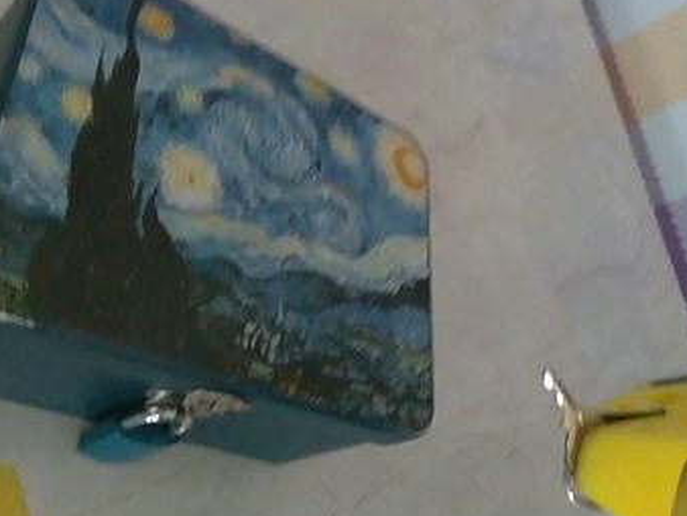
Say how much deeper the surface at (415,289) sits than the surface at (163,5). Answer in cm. 4.5 centimetres.
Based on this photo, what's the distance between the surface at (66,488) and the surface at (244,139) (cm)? 13.0 centimetres.
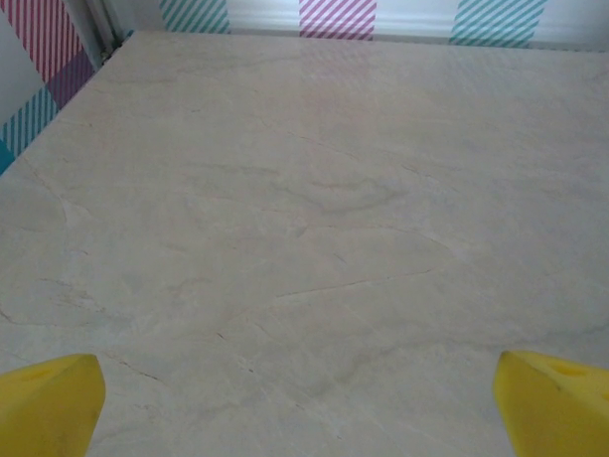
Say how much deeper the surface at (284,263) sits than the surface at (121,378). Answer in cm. 4.5 centimetres.
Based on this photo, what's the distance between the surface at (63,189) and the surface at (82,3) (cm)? 28.9 centimetres.
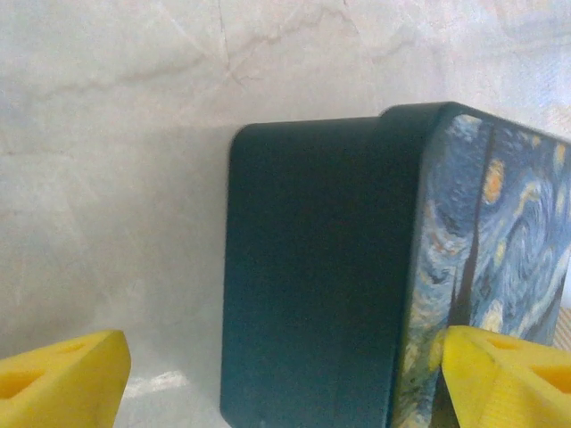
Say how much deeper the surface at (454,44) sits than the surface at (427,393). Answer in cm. 13.3 centimetres.
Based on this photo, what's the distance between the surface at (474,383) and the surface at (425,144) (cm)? 5.5 centimetres.
